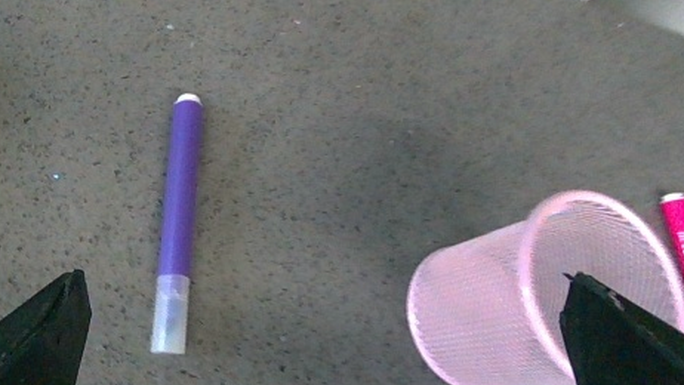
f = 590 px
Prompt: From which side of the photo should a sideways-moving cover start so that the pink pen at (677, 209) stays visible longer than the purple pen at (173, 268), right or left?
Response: left

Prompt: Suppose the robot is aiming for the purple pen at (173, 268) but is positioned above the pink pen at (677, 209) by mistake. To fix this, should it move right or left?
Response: left

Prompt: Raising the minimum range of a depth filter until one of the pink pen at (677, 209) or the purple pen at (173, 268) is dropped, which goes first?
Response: the purple pen

